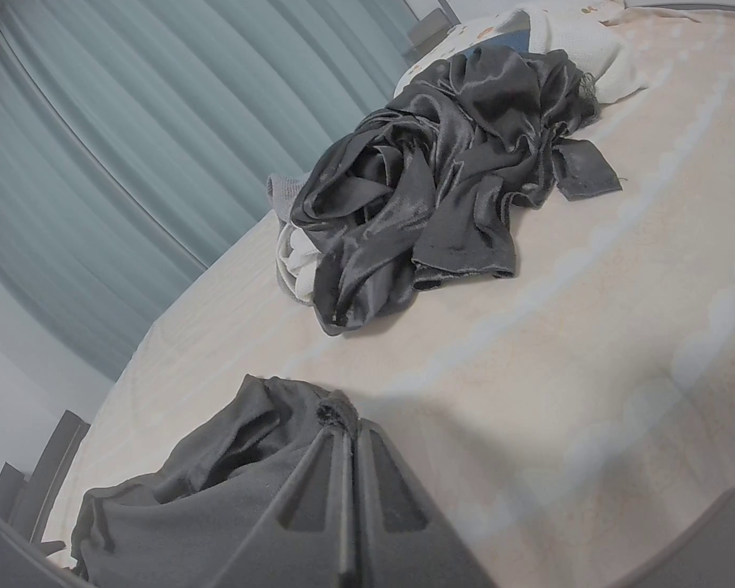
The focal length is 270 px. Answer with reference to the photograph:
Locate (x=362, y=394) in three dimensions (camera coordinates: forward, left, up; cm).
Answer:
(16.1, 0.3, -6.0)

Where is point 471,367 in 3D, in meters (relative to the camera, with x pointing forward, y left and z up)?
(0.132, -0.052, -0.037)

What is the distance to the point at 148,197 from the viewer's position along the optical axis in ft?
3.805

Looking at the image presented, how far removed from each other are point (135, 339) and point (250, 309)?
1.992m

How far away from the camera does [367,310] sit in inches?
7.03

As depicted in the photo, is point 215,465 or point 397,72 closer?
point 215,465

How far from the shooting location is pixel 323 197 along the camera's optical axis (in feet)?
0.643

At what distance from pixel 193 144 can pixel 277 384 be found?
143.8 cm

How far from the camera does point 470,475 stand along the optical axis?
0.098 m

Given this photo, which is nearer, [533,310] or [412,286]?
[533,310]

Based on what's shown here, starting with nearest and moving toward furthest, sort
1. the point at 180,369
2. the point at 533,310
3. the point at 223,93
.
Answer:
the point at 533,310 < the point at 180,369 < the point at 223,93

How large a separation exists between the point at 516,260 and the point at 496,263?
2.1cm

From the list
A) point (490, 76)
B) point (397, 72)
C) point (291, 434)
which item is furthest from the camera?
point (397, 72)

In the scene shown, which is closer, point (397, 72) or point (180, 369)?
point (180, 369)

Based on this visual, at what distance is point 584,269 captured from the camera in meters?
0.125

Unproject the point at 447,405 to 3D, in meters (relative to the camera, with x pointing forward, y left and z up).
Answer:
(0.126, -0.039, -0.053)

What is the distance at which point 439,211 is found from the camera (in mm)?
178

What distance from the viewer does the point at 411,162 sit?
0.194 m

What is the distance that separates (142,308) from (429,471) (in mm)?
2064

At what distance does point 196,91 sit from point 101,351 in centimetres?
208.0

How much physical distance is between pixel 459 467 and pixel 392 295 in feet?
0.365

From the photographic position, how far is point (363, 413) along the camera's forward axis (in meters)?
0.151

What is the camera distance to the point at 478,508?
87 millimetres
